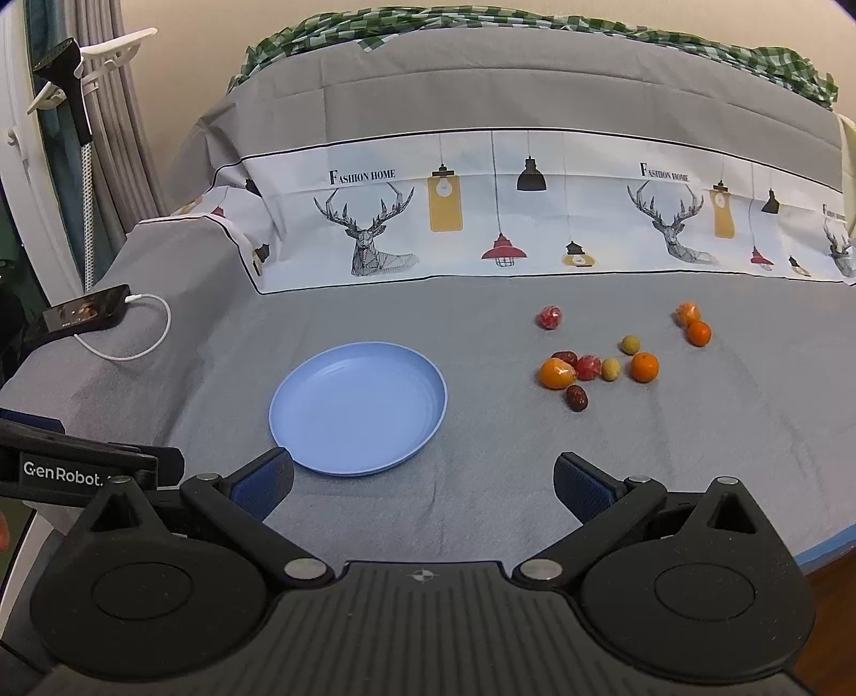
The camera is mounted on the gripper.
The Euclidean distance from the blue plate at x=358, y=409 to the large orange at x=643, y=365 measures 13.6in.
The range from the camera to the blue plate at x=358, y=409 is 17.6in.
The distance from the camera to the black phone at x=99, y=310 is 14.1in.
